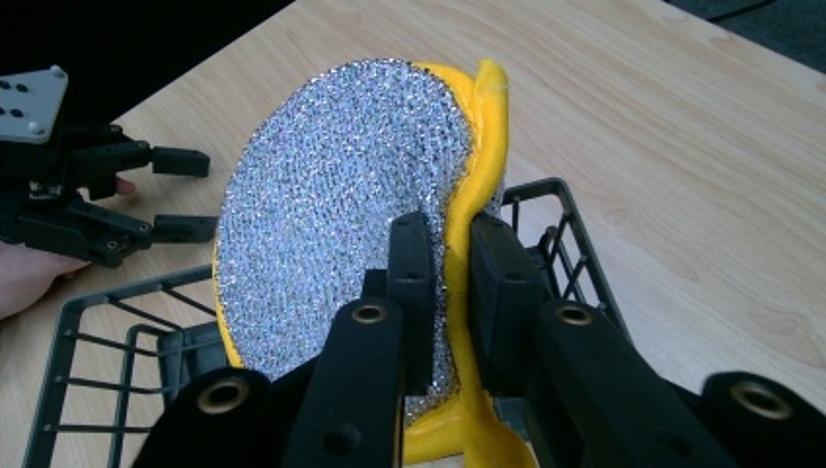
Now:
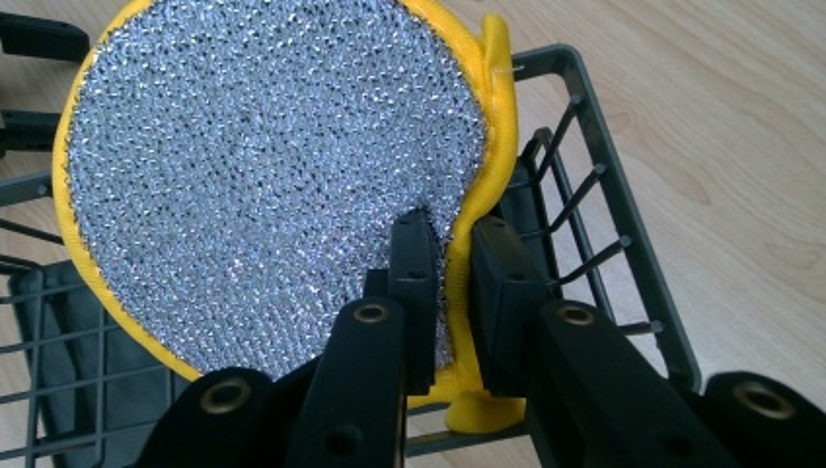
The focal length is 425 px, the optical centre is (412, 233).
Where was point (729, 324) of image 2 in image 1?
hidden
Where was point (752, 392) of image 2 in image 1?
on the gripper
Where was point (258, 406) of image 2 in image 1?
on the gripper
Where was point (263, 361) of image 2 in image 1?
hidden
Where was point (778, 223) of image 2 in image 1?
[758, 296]
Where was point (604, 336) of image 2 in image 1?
on the gripper
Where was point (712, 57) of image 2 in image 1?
[690, 163]
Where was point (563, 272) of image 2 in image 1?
hidden
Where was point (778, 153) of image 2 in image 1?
[752, 238]
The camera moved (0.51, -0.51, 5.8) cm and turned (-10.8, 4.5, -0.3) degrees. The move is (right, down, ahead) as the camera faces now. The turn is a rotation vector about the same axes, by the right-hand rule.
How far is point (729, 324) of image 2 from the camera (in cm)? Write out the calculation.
Same point in image 1: hidden, so can't triangulate
Depth by eye ≈ 18.6 cm
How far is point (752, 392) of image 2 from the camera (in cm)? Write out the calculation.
Same point in image 1: it moves with the camera, so can't triangulate
Depth by eye ≈ 5.7 cm
